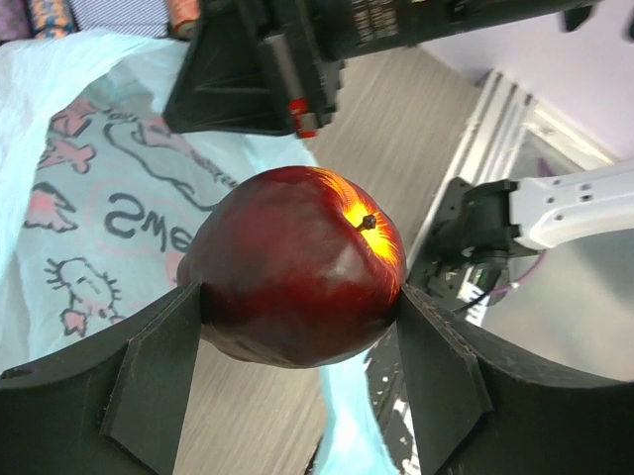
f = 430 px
Seen from the camera, the spot at (307, 27) lies at a depth of 6.3 in.
distance from the spot at (223, 438) to the spot at (311, 373) is roughly 4.6 in
The spot at (311, 373) is at a depth of 19.1 in.
The camera sees the spot at (275, 33) at a depth of 6.6 in.
Going straight from the spot at (307, 27) to the spot at (275, 33) covers 0.6 in.
Seen from the camera, the spot at (223, 438) lies at a depth of 17.4 in.
